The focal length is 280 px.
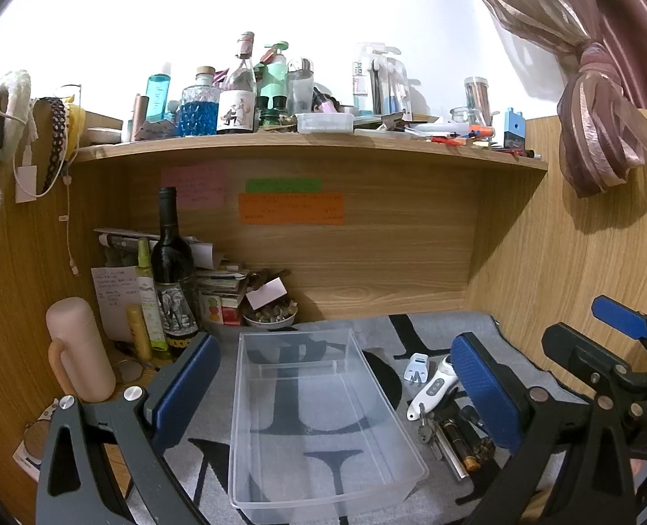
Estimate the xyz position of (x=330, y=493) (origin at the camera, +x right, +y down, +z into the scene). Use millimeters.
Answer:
(4, 235, 208)

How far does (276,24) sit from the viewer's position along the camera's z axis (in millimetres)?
425

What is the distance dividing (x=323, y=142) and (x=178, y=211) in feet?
1.20

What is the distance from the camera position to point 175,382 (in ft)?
0.25

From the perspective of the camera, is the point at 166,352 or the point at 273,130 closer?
the point at 273,130

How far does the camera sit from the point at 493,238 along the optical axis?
0.51 m

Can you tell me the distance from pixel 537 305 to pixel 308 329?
430mm

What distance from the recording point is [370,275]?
1.940ft

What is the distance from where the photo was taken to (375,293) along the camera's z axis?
604 mm

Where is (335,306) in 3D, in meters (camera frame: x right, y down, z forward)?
(0.025, 0.095, 0.602)

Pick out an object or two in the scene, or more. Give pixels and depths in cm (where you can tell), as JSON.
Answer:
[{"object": "shelf", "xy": [309, 145], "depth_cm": 30.6}, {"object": "pink cylinder", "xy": [81, 352]}, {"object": "empty clear plastic bin", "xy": [318, 416]}, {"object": "wine bottle", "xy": [173, 276], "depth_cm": 35.8}]

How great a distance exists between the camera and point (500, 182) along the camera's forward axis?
471 millimetres

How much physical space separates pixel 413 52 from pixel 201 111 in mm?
482

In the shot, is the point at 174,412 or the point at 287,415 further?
the point at 287,415

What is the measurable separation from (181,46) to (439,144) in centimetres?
58.1

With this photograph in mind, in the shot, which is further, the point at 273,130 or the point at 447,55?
the point at 447,55

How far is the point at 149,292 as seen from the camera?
38.3 centimetres

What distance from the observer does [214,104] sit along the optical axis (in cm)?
31.1
